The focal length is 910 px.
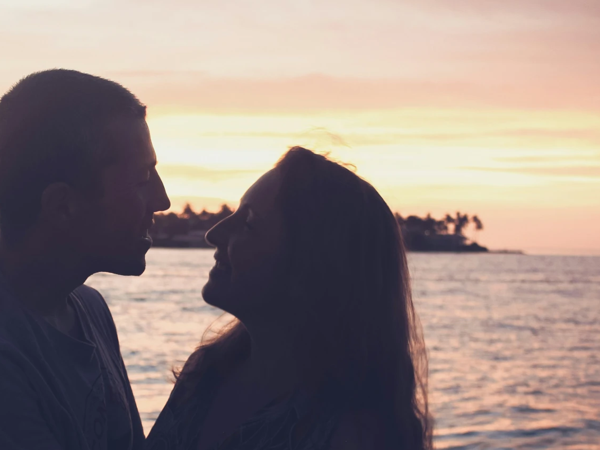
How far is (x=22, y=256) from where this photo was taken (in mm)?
2353

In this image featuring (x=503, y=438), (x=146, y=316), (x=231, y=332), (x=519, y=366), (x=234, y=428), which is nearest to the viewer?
(x=234, y=428)

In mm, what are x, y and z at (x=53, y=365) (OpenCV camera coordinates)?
(-616, 352, 2198)

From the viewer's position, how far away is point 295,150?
8.43 feet

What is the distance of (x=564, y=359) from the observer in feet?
98.1

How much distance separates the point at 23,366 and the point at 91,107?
28.7 inches

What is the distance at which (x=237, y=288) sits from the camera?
2478 millimetres

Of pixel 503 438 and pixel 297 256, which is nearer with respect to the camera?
pixel 297 256

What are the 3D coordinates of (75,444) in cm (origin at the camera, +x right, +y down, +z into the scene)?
(-55, 54, 216)

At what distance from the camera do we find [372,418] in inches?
88.8

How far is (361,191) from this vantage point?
2479 mm

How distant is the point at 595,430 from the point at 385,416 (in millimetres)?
16455

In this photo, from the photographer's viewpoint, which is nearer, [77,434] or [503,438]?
[77,434]

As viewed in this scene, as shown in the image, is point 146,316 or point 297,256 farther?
point 146,316

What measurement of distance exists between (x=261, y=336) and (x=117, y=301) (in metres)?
52.2

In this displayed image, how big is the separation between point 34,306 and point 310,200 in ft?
2.61

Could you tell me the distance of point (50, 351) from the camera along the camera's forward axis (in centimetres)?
222

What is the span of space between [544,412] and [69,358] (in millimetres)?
18271

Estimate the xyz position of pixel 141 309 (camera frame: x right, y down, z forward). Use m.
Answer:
(-8.29, 4.42, 46.76)

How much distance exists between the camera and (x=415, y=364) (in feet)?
8.46

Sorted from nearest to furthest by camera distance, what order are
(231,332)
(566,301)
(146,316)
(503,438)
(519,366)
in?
1. (231,332)
2. (503,438)
3. (519,366)
4. (146,316)
5. (566,301)

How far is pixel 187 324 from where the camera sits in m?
38.4

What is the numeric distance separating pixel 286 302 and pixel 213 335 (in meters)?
0.55
